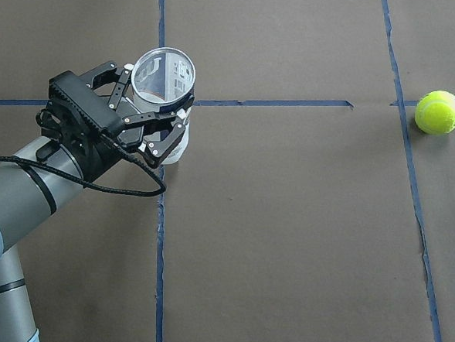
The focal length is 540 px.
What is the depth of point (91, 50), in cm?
93.1
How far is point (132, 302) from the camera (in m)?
0.785
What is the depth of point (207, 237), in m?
0.819
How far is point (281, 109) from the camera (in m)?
0.896
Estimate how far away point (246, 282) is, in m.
0.794
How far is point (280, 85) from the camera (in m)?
0.909
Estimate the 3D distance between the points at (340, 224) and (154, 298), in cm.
30.3
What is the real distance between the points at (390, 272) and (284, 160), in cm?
22.8
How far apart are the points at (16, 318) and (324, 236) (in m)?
0.462
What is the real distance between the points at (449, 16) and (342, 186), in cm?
39.2
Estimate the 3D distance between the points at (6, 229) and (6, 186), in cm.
4.1
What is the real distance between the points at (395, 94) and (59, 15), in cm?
59.4
